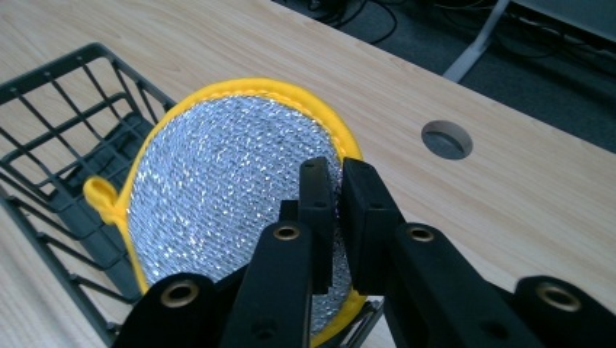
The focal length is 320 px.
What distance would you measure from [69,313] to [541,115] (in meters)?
1.41

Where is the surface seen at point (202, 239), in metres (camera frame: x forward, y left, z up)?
(0.111, 0.037, -0.023)

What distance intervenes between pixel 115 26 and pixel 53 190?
0.773ft

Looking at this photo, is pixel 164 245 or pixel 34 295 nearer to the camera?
pixel 164 245

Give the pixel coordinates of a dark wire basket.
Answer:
[66, 80]

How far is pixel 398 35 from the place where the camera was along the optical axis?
54.57 inches

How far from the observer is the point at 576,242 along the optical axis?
255mm

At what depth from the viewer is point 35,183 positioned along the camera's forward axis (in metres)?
0.26

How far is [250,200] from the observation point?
0.11 metres

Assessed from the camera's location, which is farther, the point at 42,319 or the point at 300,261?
the point at 42,319

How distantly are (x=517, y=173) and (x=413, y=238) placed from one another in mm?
278

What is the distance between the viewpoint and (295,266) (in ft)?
0.20

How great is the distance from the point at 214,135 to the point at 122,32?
348 mm

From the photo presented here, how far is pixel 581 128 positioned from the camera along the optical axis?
1120 mm

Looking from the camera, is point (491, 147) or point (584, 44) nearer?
point (491, 147)

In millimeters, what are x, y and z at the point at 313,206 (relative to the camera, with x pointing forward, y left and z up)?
(77, -1, -8)

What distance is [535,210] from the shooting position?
0.27m

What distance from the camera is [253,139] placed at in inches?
4.47
